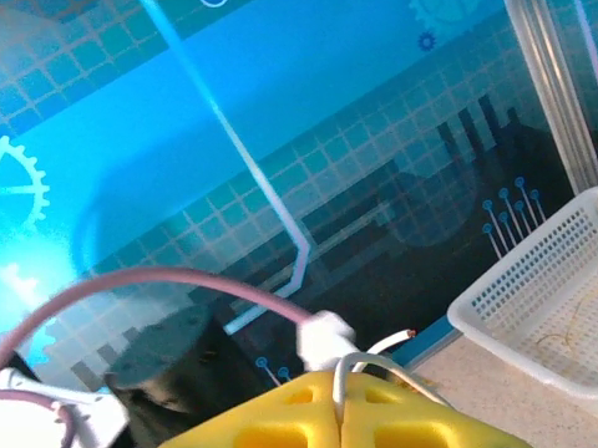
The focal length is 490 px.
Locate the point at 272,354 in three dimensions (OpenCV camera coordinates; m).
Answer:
(-0.042, 0.209, 0.792)

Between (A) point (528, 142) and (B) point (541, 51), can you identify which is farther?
(A) point (528, 142)

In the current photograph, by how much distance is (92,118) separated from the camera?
0.649 meters

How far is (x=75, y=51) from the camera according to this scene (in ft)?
2.051

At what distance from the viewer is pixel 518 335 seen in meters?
0.696

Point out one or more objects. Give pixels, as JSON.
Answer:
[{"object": "whitish cable", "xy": [363, 359]}]

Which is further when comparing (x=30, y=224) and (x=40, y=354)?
(x=40, y=354)

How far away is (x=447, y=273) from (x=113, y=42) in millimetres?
624

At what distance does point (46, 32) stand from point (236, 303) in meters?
0.439

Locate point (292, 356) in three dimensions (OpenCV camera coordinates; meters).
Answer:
(-0.010, 0.217, 0.802)

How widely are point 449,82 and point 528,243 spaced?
280 millimetres

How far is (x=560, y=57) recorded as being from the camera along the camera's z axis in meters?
0.758

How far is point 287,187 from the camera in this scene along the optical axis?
0.734m

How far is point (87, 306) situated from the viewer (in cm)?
71.1

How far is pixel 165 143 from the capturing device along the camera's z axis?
678mm

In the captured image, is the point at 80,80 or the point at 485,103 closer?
the point at 80,80

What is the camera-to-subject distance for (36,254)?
2.214 feet

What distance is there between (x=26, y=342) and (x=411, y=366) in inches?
22.67
